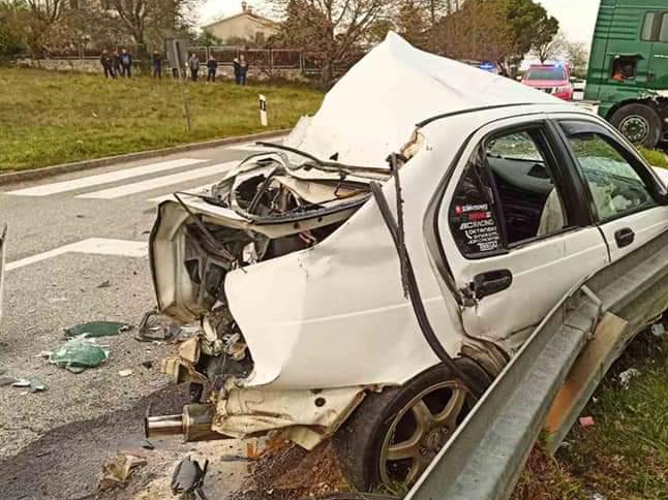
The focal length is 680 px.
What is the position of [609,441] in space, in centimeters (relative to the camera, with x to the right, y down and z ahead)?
(136, 95, 325)

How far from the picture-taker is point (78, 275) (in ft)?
21.2

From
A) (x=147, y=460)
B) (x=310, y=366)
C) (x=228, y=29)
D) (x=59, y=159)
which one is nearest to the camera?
(x=310, y=366)

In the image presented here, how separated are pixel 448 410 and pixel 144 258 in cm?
471

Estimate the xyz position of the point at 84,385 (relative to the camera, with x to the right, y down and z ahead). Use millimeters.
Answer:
(-1544, 847, 4390)

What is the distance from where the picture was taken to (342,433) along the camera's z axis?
111 inches

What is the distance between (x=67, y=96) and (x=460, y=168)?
2342 centimetres

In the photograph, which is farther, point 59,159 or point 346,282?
point 59,159

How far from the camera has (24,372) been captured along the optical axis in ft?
15.0

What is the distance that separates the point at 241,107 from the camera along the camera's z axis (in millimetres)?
23917

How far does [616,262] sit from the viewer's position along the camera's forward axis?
10.6 ft

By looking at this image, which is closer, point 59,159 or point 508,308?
point 508,308

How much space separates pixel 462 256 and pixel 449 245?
9 cm

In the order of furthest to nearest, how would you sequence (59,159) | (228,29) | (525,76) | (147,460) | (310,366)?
(228,29), (525,76), (59,159), (147,460), (310,366)

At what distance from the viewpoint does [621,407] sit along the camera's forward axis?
354 cm

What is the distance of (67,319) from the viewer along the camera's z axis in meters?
5.44

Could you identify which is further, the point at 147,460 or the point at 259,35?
the point at 259,35

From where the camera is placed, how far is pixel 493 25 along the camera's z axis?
35976 millimetres

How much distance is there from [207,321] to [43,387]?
1.68m

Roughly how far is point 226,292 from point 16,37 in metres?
43.1

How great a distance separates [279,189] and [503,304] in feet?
3.93

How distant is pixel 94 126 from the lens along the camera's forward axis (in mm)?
17213

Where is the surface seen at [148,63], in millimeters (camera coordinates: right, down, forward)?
(-10096, -10237, 38331)
